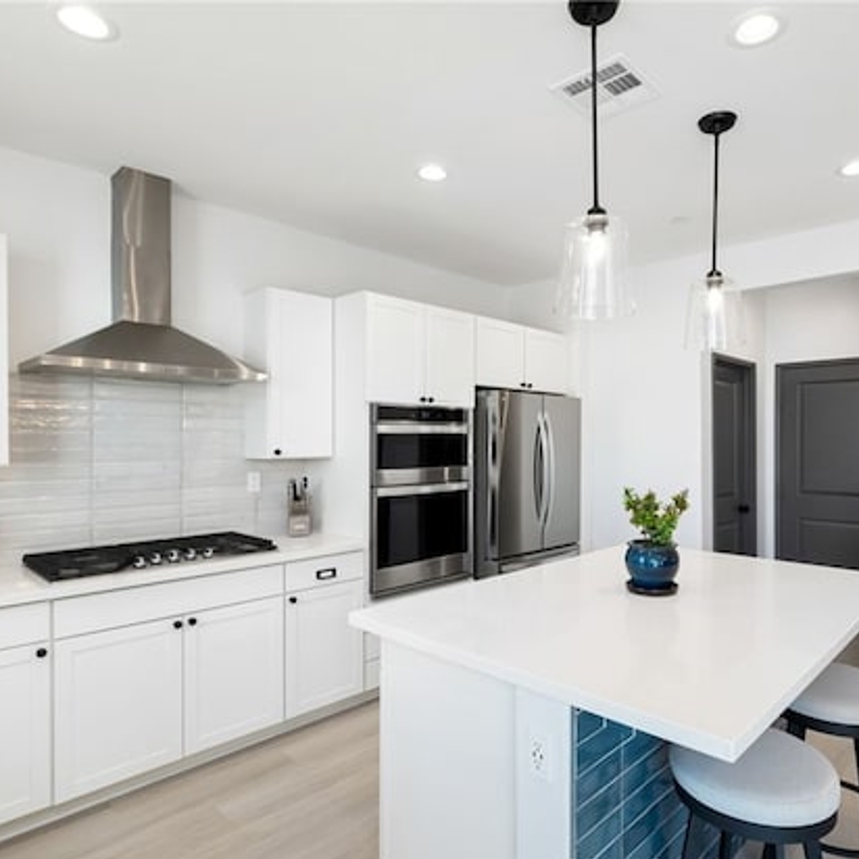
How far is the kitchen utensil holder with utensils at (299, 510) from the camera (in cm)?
346.9
